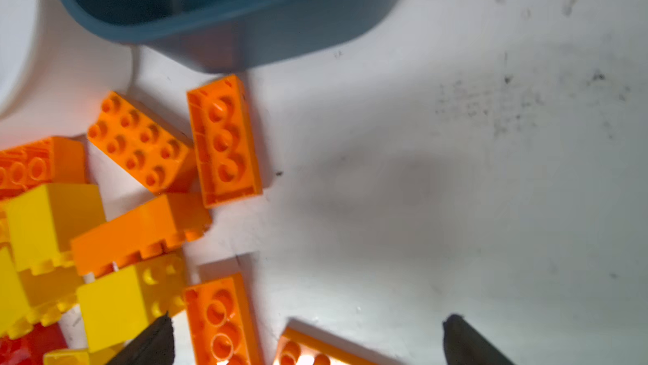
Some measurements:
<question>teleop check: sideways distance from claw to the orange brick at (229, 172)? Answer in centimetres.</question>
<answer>4.6 centimetres left</answer>
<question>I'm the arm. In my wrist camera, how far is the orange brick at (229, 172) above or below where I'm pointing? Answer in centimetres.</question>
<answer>1.8 centimetres up</answer>
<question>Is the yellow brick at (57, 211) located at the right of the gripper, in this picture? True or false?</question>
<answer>false</answer>
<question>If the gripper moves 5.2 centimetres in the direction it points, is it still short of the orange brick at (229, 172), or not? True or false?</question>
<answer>true</answer>
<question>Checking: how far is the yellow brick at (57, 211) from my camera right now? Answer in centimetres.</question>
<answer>approx. 15.7 centimetres</answer>
